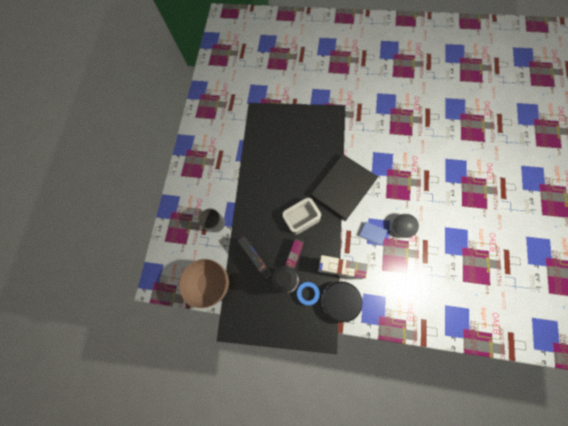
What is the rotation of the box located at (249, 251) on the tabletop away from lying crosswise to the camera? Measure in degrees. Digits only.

53

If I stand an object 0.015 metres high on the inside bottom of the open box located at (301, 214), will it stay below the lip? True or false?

true

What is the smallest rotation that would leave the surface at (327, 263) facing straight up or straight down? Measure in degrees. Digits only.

0

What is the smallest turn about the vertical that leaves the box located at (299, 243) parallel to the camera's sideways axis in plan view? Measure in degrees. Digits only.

69

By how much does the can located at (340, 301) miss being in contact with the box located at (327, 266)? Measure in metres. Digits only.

0.012

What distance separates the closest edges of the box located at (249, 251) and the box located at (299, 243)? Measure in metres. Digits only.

0.037

